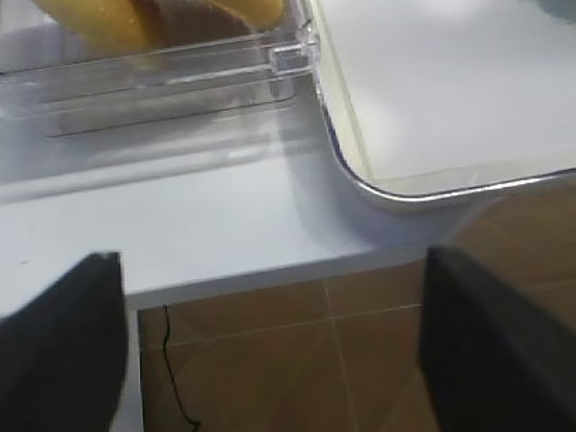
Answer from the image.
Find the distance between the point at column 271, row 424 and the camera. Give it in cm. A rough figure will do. 105 cm from the camera.
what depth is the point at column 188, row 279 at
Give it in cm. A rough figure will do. 29 cm from the camera.
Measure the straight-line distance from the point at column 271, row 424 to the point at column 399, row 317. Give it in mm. Close to 262 mm.
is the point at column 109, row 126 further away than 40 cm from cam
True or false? false
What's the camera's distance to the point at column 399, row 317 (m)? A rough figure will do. Looks like 1.13 m.
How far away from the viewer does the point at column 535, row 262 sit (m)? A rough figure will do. It's 1.17 m away.
